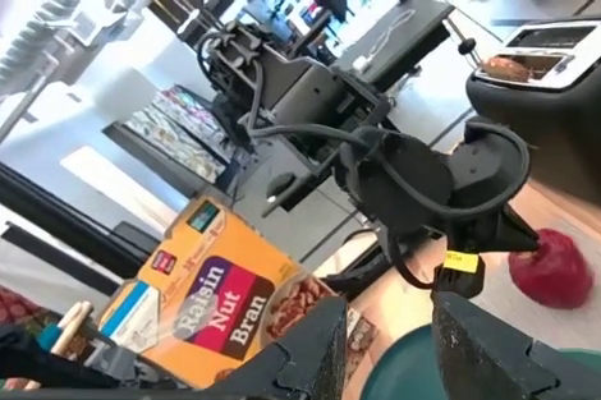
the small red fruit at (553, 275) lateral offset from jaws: 18.8 cm to the right
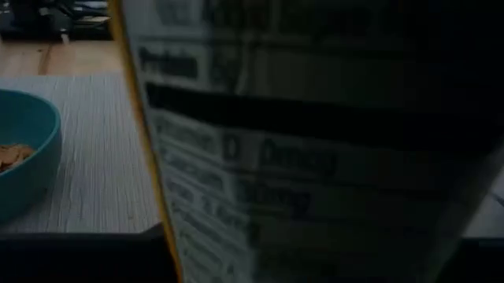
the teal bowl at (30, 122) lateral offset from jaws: 26.6 cm to the left
